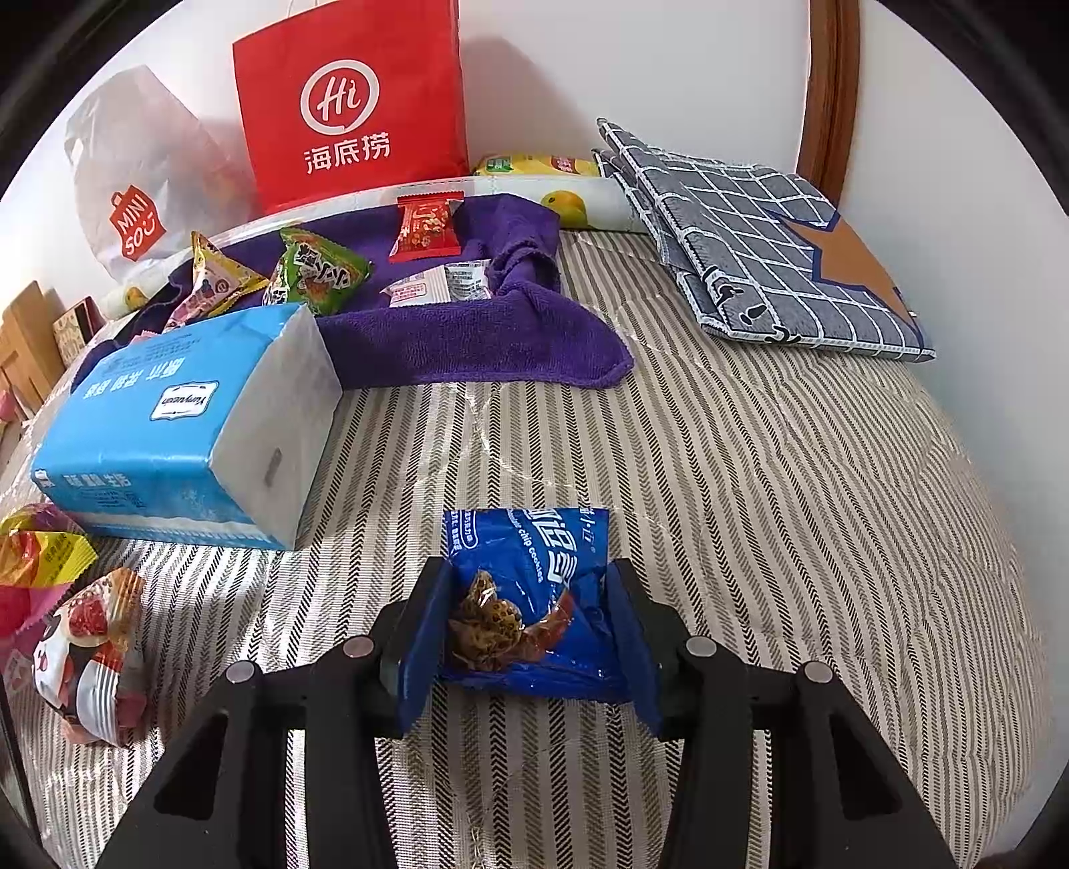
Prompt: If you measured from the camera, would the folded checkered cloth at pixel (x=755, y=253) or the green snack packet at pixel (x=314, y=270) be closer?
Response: The green snack packet.

